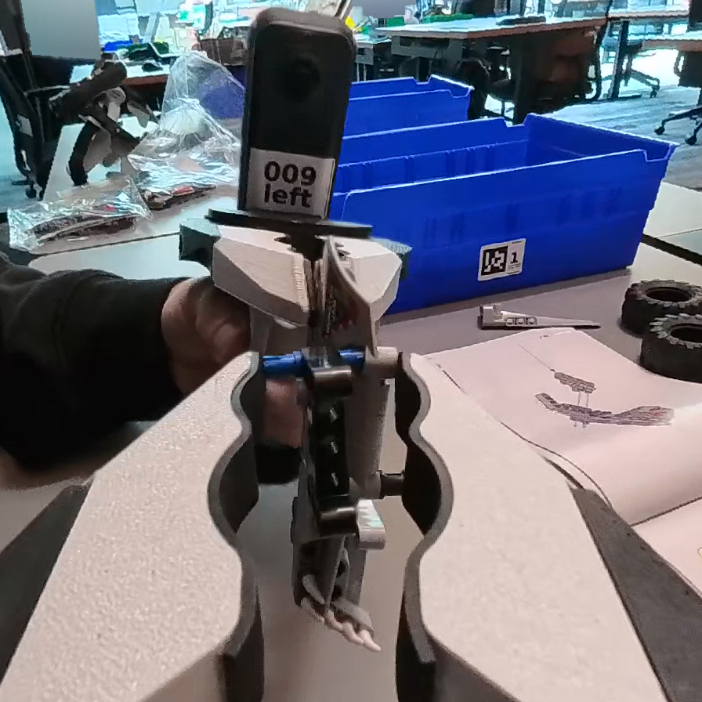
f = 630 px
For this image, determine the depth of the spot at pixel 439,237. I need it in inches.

19.5 inches

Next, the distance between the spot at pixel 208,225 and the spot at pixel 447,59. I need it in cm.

377.1 centimeters

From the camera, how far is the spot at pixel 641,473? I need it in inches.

11.8 inches

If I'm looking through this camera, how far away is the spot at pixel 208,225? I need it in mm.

252 millimeters

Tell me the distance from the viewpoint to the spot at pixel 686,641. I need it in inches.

2.7 inches

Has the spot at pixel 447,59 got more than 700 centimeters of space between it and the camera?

no

